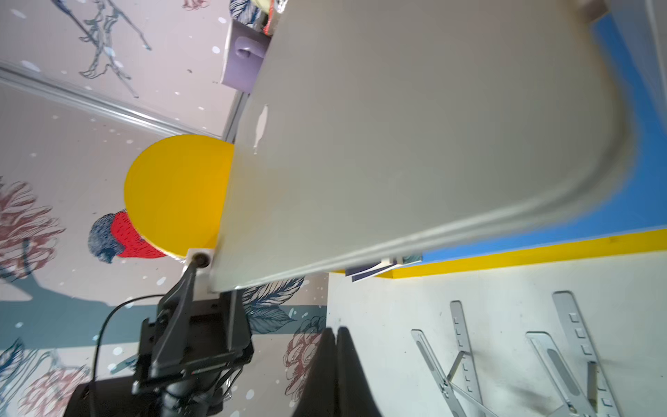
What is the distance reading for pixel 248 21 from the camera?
0.45 metres

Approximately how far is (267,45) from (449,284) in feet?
1.60

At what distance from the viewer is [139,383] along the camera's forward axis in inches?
7.92

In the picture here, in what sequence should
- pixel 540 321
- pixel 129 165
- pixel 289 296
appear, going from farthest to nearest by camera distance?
pixel 289 296 > pixel 129 165 > pixel 540 321

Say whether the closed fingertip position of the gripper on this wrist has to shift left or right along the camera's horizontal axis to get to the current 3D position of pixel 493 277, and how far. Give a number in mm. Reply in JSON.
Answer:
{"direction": "right", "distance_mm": 272}

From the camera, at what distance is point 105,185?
61.4 cm

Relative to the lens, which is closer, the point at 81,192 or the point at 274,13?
the point at 274,13

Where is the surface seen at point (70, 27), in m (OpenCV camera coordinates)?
(-0.525, -0.328, 0.464)

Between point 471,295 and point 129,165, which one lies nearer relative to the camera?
point 471,295

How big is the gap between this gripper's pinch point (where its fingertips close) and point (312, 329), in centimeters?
83.1

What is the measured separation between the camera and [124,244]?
61.4cm

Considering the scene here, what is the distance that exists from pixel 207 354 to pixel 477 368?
16.46 inches

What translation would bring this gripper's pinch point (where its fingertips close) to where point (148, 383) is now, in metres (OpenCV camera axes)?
(-0.165, 0.095, 0.110)

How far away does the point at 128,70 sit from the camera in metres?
0.55

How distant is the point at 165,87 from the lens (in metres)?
0.59

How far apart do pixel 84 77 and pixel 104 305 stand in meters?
0.52

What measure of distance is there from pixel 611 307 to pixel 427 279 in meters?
0.26

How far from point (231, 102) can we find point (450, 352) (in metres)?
0.75

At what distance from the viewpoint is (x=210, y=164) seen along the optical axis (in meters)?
0.39

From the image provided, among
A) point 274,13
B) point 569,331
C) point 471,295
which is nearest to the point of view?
point 274,13

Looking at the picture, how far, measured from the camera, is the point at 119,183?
0.63 m

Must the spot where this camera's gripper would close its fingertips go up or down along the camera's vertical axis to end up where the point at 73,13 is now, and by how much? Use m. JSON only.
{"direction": "up", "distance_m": 0.387}

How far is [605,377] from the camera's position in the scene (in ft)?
0.92

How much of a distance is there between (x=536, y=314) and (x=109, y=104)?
103.3 centimetres

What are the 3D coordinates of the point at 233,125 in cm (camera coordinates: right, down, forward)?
(-30.0, -22.2, 69.5)

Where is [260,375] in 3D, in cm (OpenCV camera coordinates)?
(-22.9, 49.0, 72.3)

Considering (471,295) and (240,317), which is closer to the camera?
(240,317)
